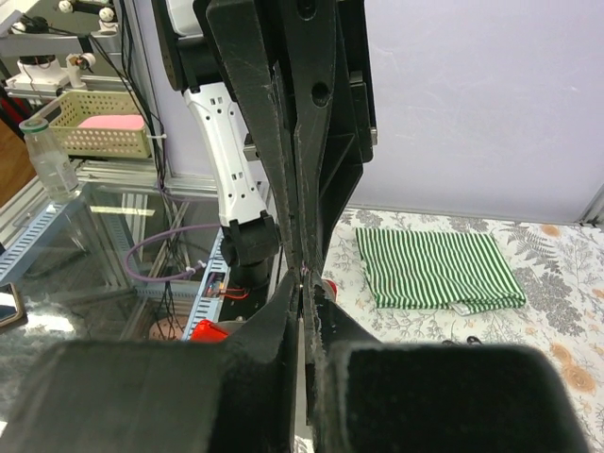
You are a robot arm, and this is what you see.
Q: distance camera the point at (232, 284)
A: 63 cm
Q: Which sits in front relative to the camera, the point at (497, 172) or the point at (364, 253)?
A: The point at (364, 253)
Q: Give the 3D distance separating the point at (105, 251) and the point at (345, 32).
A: 66 cm
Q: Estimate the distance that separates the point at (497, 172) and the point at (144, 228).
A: 77 cm
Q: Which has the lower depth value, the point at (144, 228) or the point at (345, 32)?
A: The point at (345, 32)
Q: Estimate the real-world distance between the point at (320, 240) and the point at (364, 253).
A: 55 cm
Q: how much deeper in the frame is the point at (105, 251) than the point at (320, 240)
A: 52 cm
